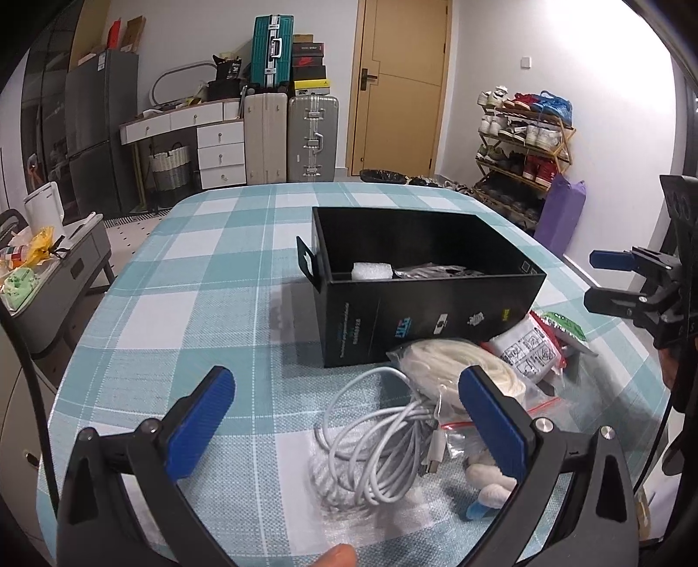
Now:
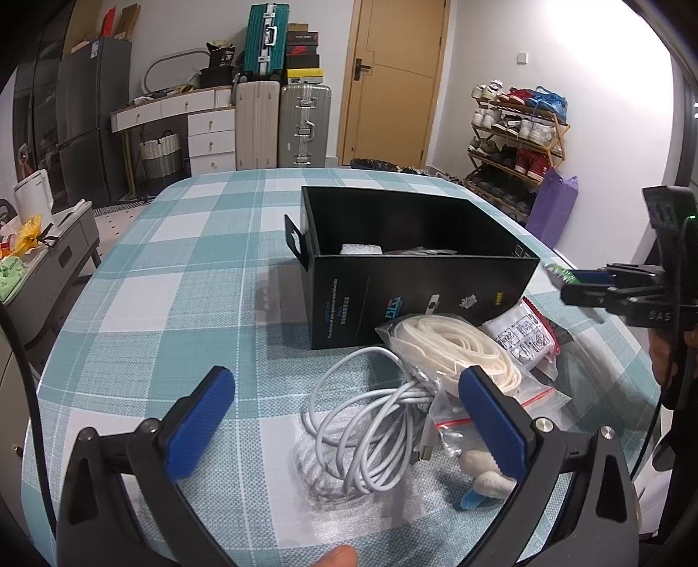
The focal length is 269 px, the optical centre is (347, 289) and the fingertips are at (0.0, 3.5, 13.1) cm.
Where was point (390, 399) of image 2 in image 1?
[399, 416]
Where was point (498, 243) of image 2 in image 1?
[506, 257]
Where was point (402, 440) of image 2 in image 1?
[410, 454]
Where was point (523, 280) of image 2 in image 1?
[530, 296]
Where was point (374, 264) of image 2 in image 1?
[385, 288]
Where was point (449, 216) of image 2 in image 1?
[458, 231]
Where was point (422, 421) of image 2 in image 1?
[429, 436]
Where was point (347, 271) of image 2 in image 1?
[358, 295]
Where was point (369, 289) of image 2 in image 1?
[380, 311]
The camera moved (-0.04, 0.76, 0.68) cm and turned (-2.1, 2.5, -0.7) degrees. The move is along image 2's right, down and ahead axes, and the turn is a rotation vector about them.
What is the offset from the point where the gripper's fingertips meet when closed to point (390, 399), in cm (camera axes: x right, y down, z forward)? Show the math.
Match in image 1: (399, 416)
Lens distortion: small
Without the rotation = (399, 416) rotated by (2.1, -2.5, 0.7) degrees = (385, 404)
Parallax in x = 385 - 390 = -5 px, too small to triangulate
Estimated depth ≈ 10.7 cm
Right of the camera ≈ 1.8 cm
Down from the camera ≈ 4.7 cm
Offset = (right, down, depth) - fingertips = (1.8, 4.7, 10.7) - (0.0, 3.5, 13.1) = (1.8, 1.2, -2.4) cm
Between the fingers? maybe
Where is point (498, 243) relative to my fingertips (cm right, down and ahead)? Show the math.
Match in image 1: (506, 257)
Lens distortion: too large to triangulate
Estimated depth ≈ 21.5 cm
Right of the camera ≈ 13.8 cm
Down from the camera ≈ -4.3 cm
Offset = (right, down, depth) - fingertips = (13.8, -4.3, 21.5) - (0.0, 3.5, 13.1) = (13.8, -7.8, 8.4) cm
Between the fingers? no
